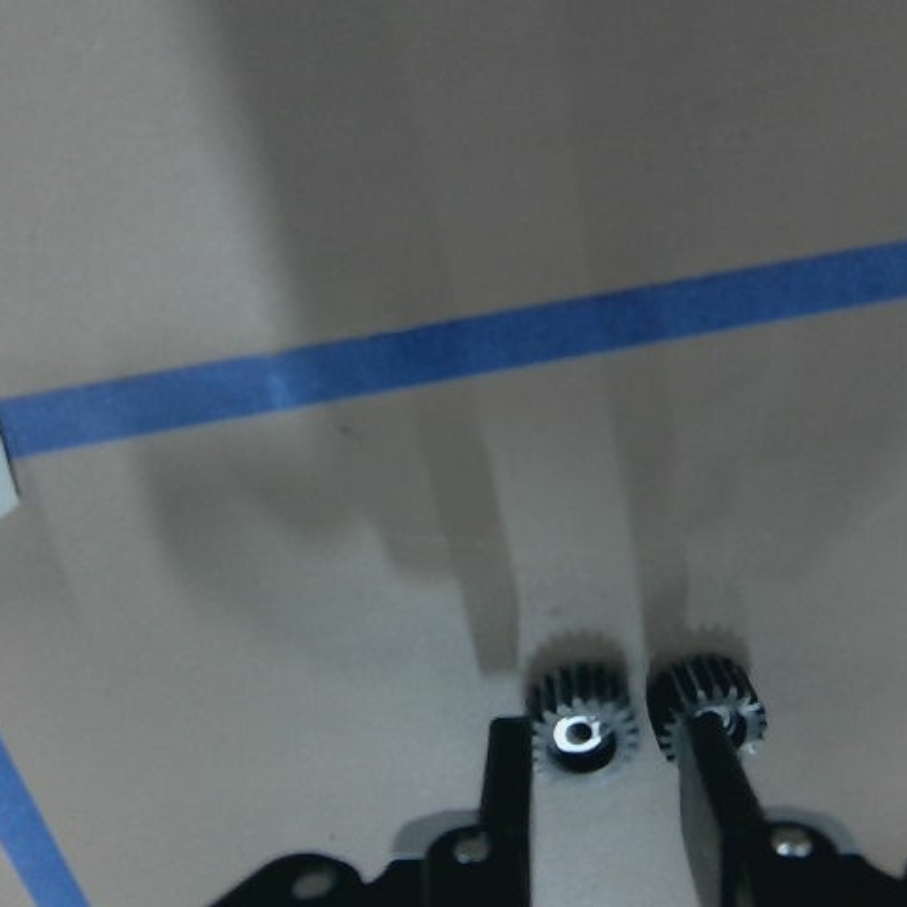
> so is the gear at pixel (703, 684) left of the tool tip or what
No
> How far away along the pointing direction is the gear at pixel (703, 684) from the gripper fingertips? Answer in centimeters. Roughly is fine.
1cm
